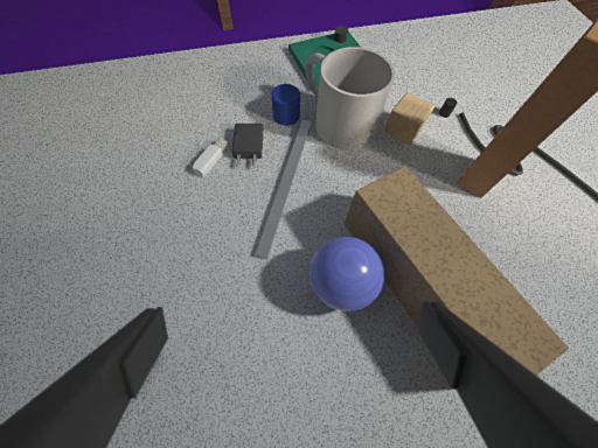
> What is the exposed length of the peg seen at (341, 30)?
1.3 centimeters
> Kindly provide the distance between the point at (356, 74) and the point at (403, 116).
7.8 centimeters
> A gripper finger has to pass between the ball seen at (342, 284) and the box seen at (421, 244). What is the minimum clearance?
0.7 centimeters
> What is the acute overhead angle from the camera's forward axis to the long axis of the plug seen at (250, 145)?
2°
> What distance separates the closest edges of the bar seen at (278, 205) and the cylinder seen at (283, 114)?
0.7 centimeters
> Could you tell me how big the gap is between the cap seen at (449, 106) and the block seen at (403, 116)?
3.6 centimeters
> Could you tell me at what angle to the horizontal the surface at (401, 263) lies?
90°
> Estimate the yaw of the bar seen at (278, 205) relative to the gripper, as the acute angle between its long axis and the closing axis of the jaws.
74°
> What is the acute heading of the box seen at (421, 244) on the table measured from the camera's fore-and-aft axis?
32°
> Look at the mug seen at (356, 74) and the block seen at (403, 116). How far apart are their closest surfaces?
1.0 centimeters
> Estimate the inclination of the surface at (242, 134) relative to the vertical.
90°
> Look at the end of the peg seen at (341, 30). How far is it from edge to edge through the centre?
2.1 centimeters
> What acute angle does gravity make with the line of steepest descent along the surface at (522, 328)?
90°
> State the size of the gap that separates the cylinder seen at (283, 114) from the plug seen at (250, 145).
2.2 centimeters
